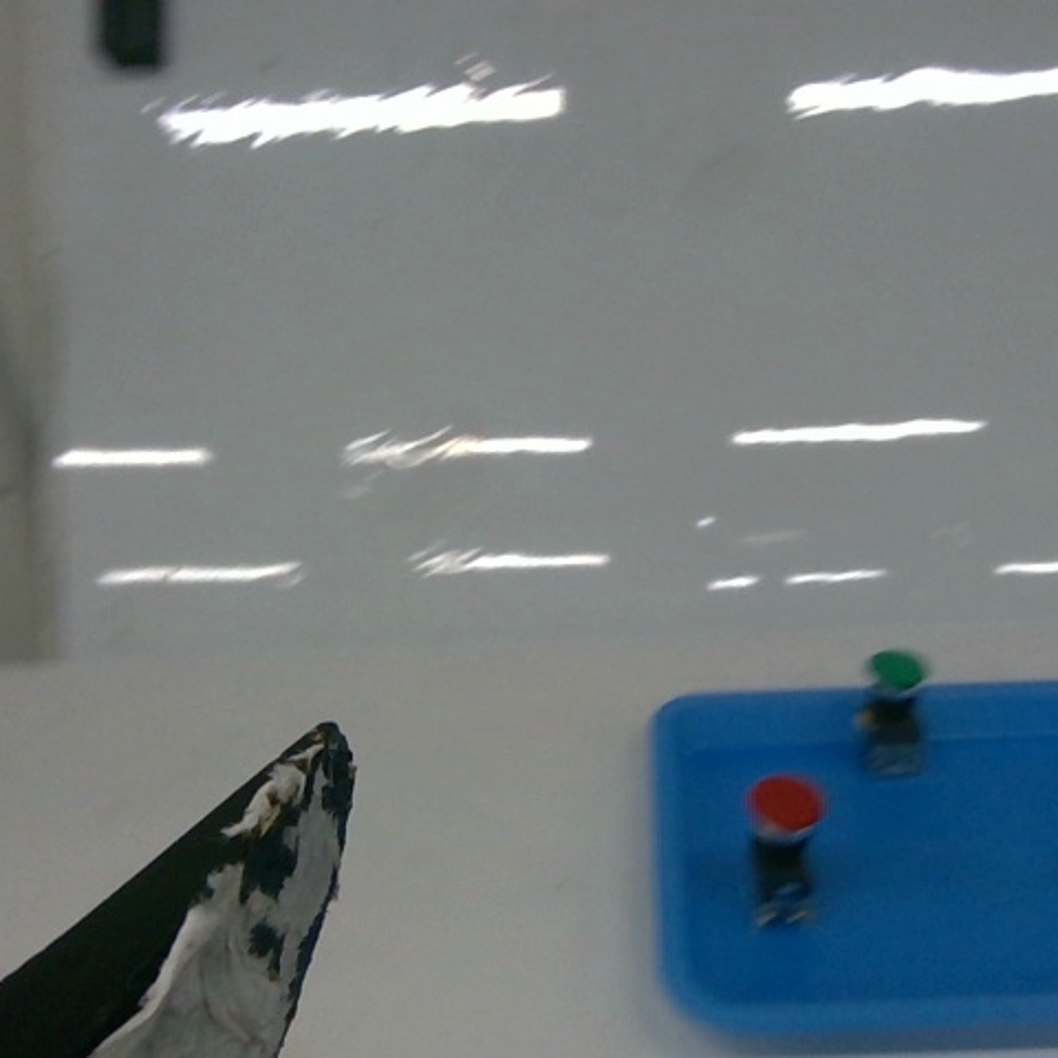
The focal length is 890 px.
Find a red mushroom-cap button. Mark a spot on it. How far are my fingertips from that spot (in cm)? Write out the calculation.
Where the fingertips would meet: at (720, 744), depth ≈ 10.0 cm
Red mushroom-cap button: at (787, 803), depth ≈ 43.0 cm
Forward = object depth − fingertip depth = 43.0 − 10.0 = 33.0 cm
Right of the fingertips ≈ 6.2 cm
Down from the fingertips ≈ 10.4 cm
Total distance = √(forward² + right² + down²) = √(33.0² + 6.2² + 10.4²) = 35.2 cm
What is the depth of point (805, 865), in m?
0.44
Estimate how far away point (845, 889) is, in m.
0.47
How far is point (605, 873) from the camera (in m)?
0.49
